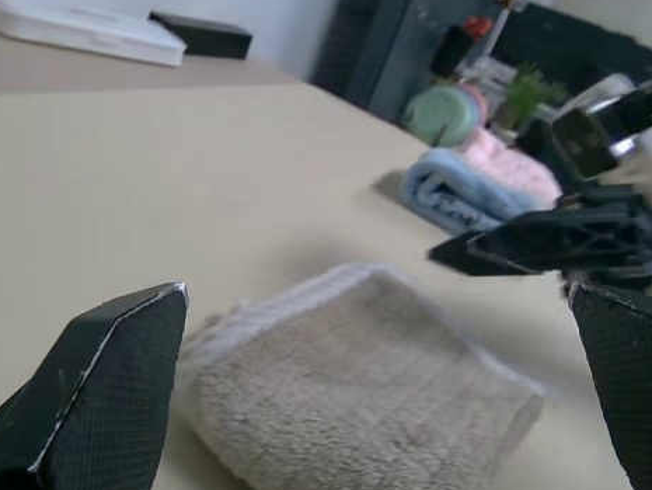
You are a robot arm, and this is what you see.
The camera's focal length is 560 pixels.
Input: What depth does the camera see the spot at (215, 398) at?
[a] 0.186 metres
[b] 0.779 metres
[c] 0.381 metres
Output: a
Input: Need depth of the spot at (561, 266) from the camera.
[a] 0.264 metres
[b] 0.480 metres
[c] 0.145 metres
[d] 0.872 metres
Output: a
Input: What is the distance between the camera and the spot at (614, 183)?
[a] 0.566 metres
[b] 0.150 metres
[c] 1.101 metres
[d] 0.291 metres
Output: d
Input: Using depth, how far is the spot at (561, 266) from the spot at (136, 52)?
[a] 0.521 metres
[b] 0.221 metres
[c] 0.339 metres
Output: a
